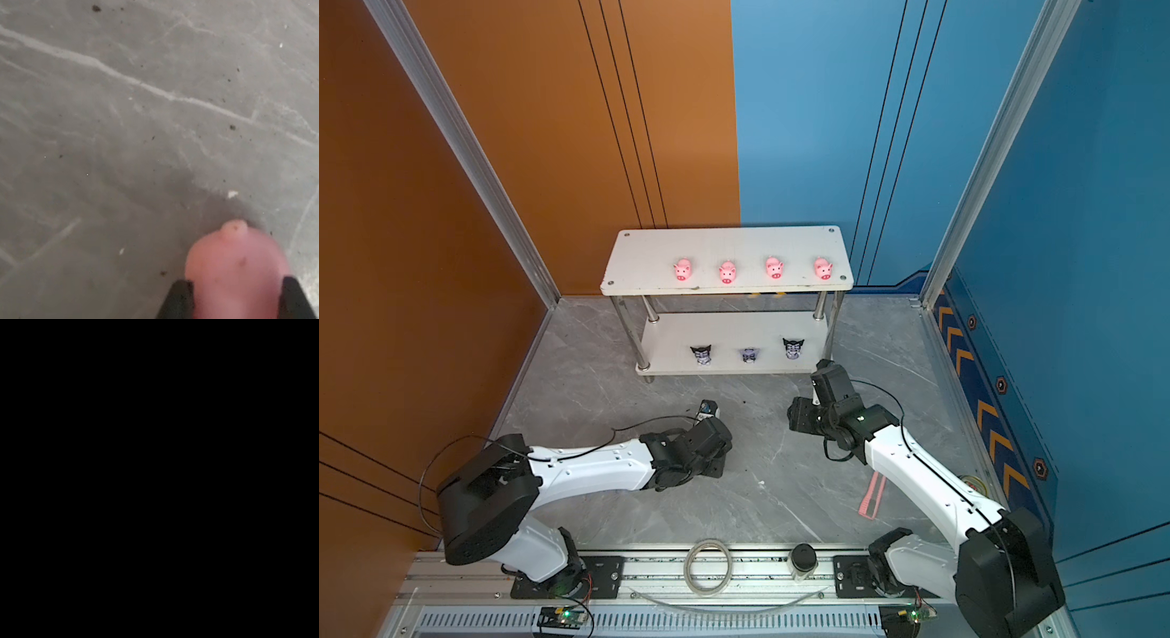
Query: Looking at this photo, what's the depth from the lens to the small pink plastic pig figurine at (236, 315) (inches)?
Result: From where the picture was taken, the small pink plastic pig figurine at (236, 315) is about 4.1 in away.
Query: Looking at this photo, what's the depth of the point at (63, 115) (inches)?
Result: From where the picture was taken, the point at (63, 115) is about 5.0 in away.
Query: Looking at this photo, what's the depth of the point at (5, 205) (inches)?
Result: From where the picture was taken, the point at (5, 205) is about 5.1 in away.
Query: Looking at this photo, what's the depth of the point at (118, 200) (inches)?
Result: From where the picture was taken, the point at (118, 200) is about 5.0 in away.
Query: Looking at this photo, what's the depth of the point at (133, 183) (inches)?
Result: From where the picture was taken, the point at (133, 183) is about 5.0 in away.
